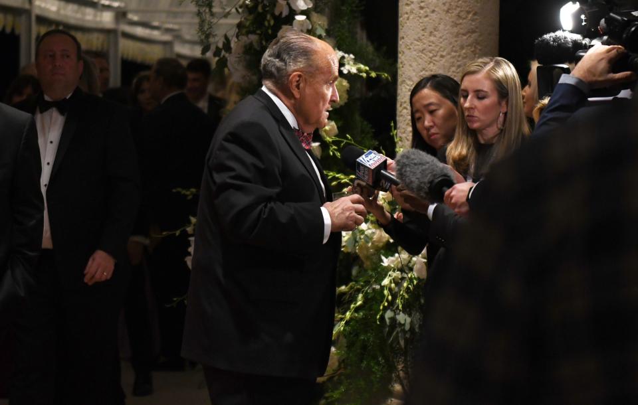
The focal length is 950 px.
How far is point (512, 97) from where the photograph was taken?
3.56m

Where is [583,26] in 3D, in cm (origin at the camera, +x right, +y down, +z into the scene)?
(94, -63, 336)

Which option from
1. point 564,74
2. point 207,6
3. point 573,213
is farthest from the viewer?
point 207,6

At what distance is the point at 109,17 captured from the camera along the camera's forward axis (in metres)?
13.1

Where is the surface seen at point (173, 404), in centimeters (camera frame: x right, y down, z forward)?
(-90, 125, 587)

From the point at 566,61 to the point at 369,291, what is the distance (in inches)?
54.4

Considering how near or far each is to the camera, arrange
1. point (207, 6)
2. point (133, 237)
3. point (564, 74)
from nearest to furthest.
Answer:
point (564, 74) → point (207, 6) → point (133, 237)

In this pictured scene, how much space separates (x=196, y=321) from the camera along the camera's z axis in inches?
127

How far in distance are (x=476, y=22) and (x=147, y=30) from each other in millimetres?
10717

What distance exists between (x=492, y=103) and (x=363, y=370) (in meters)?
1.42

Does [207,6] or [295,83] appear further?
[207,6]

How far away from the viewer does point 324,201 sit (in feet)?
11.1

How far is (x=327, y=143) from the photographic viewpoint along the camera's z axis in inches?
191

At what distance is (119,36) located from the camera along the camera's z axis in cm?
1307

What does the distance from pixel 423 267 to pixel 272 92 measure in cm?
110

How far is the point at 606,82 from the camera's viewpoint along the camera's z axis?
3.04 m

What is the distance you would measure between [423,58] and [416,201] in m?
1.43

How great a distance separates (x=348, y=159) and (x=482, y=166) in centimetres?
50

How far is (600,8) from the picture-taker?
321 centimetres

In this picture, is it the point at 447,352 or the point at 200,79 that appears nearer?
the point at 447,352

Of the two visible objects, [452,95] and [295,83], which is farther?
[452,95]

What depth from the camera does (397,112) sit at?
4.76 meters

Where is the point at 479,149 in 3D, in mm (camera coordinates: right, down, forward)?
(608, -200, 3592)
